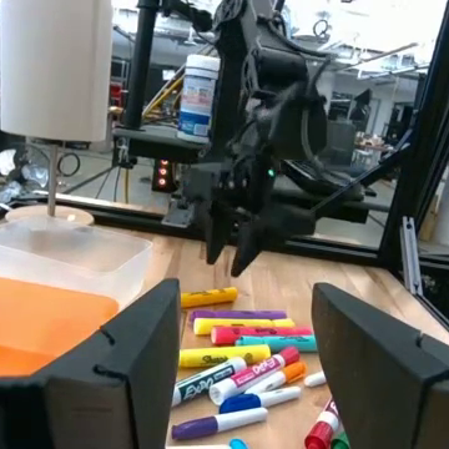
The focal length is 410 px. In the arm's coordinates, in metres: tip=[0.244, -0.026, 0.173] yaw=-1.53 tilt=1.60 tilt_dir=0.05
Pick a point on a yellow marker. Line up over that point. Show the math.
Yellow marker: pixel (203, 323)
Spot straight below the gripper: below the image
Gap right in the image ~ 0.002 m
Gap up in the image ~ 0.275 m
Image right, in the arm's axes = (cos(yaw), sin(yaw)) = (cos(-1.53), sin(-1.53)) = (0.041, -0.999)
Image up, in the arm's axes = (-sin(yaw), cos(yaw)) = (0.999, 0.041)
Move = gap right * image right + gap up * image up = 0.002 * (0.041, -0.999) + 0.275 * (0.999, 0.041) = (0.275, 0.009) m
New position = tip + move = (0.244, -0.026) + (0.275, 0.009) = (0.519, -0.017) m
Length of the move = sqrt(0.275**2 + 0.009**2) = 0.275 m
Lined up before moving (within 0.02 m)? 0.275 >= 0.02, so no
